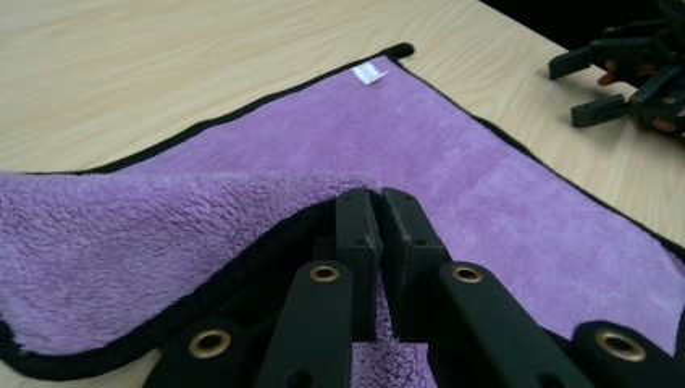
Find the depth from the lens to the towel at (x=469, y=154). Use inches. 10.7 inches
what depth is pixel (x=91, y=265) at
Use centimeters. 14.9 centimeters
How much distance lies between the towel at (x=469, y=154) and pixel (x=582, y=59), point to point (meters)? 0.221 meters
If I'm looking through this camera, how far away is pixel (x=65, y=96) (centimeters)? 21.6 centimeters
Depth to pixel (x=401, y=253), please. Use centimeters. 8.1 centimeters
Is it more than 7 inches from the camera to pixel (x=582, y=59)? yes
